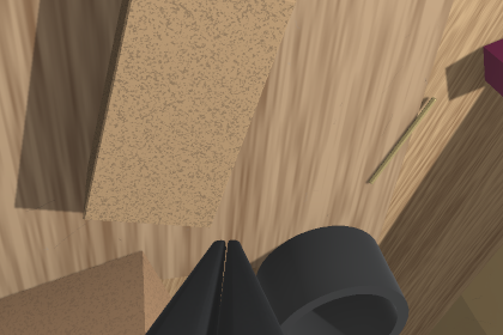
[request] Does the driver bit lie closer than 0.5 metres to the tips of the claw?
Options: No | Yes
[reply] Yes
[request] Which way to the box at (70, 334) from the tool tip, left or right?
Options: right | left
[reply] left
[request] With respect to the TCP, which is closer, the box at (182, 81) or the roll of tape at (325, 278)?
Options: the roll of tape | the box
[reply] the box
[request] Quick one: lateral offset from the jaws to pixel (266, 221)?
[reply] right 0.004 metres
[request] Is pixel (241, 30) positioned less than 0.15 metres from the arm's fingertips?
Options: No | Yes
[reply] Yes
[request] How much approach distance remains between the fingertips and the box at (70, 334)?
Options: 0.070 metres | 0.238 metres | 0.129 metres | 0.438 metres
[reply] 0.070 metres
